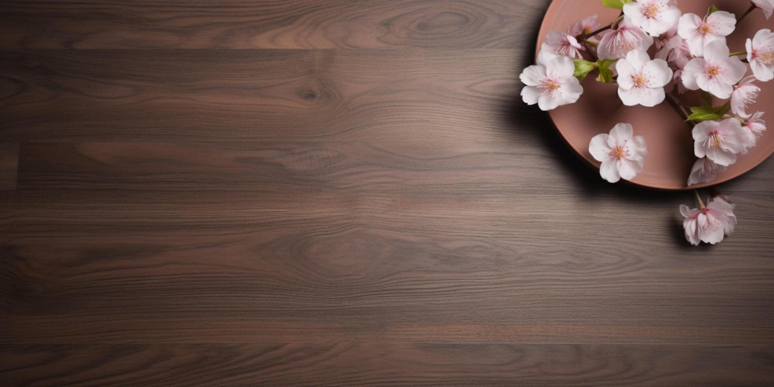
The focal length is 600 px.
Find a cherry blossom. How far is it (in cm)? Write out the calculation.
Location: (619, 153)
Edges: (611, 129), (628, 179)
Size in pixels = √((628 - 611)² + (179 - 129)²) = 53 px
Real size ≈ 3.5 cm
Depth = focal length × real size / size in pixels = 600 × 3.5 / 53 = 39.6 cm
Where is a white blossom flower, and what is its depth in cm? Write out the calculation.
Location: (550, 82)
Edges: (522, 89), (577, 79)
Size in pixels = √((577 - 522)² + (89 - 79)²) = 56 px
Real size ≈ 3.6 cm
Depth = focal length × real size / size in pixels = 600 × 3.6 / 56 = 38.6 cm
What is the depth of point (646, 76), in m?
0.383
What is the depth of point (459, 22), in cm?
44.6
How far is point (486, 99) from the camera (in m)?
0.441
